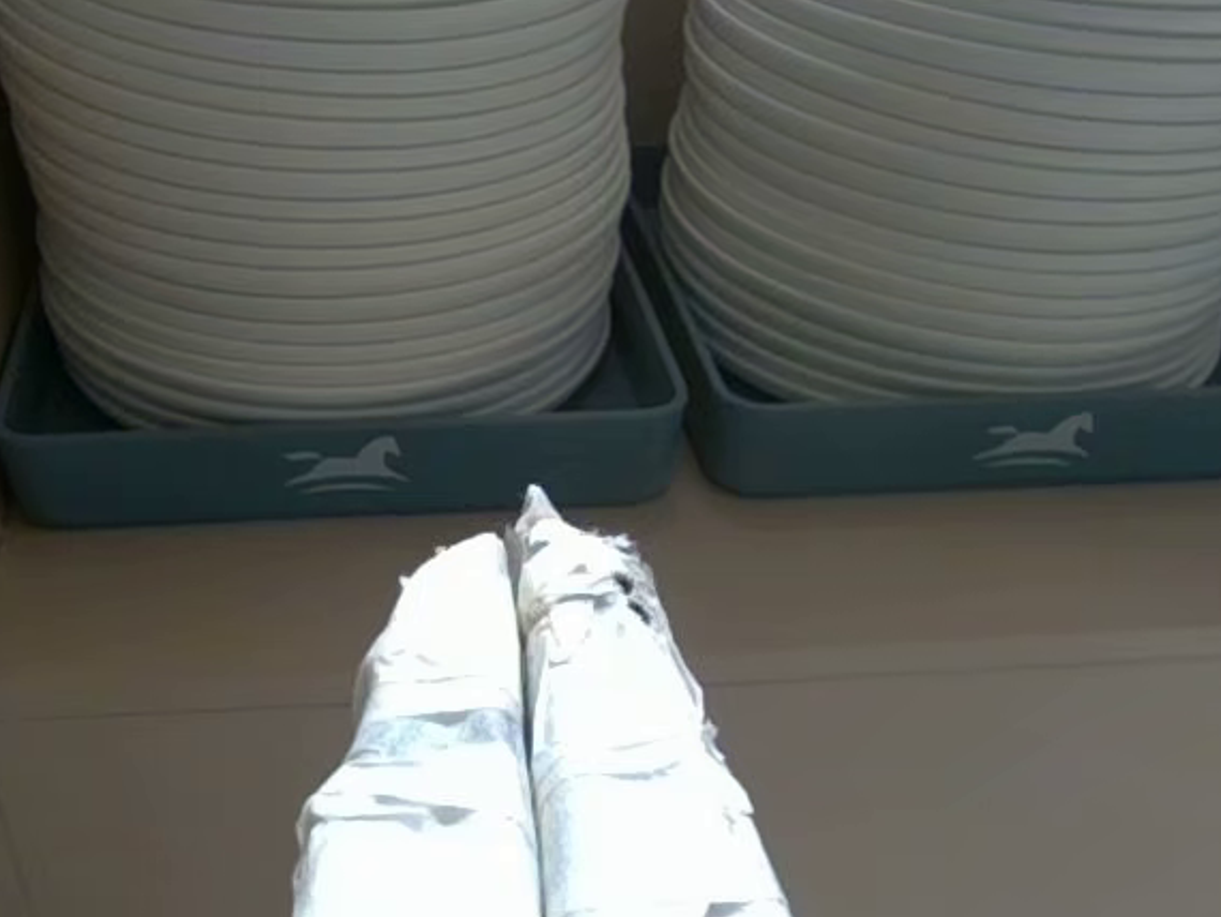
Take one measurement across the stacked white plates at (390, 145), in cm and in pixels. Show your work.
True size ≈ 21.8 cm
Edges: (20, 145), (624, 145)
Size in the image = 624 - 20 = 604 px
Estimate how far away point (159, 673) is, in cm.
46.0
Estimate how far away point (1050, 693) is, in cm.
48.5
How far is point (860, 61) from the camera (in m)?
0.466
